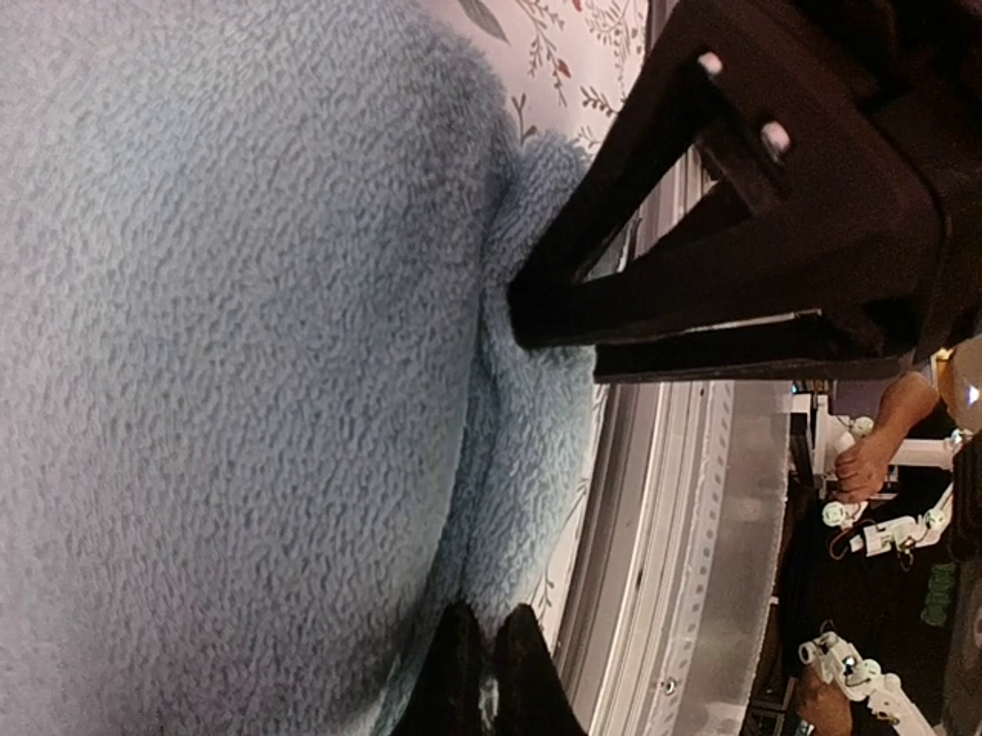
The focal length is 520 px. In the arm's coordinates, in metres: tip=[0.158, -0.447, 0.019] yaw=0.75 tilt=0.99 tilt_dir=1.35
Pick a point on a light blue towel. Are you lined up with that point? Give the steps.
Light blue towel: at (278, 417)
Spot straight below the gripper: (459, 615)
Offset right in the picture: about -0.039 m
Offset up in the picture: about 0.043 m
Picture right, in the arm's axes = (cos(yaw), sin(yaw)) = (cos(0.75), sin(0.75)) = (0.732, 0.682)
Picture up, in the arm's axes = (-sin(yaw), cos(yaw)) = (-0.682, 0.732)
Move = offset right * picture right + offset up * picture up = -0.039 * (0.732, 0.682) + 0.043 * (-0.682, 0.732) = (-0.058, 0.005) m
New position = tip + move = (0.158, -0.447) + (-0.058, 0.005) = (0.100, -0.442) m
Distance to move = sqrt((-0.058)^2 + 0.005^2) = 0.058 m
Lined up (within 0.02 m)? 0.058 >= 0.02, so no
